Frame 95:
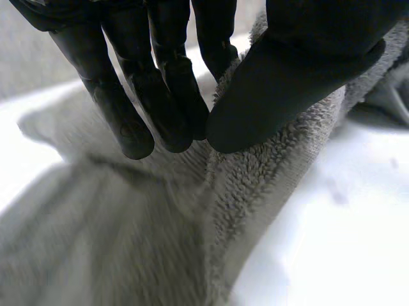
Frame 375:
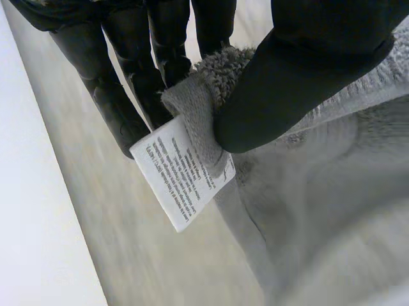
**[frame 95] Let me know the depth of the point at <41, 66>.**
0.604 m

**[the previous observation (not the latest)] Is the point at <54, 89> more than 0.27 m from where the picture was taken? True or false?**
true

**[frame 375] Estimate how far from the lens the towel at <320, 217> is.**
0.569 m

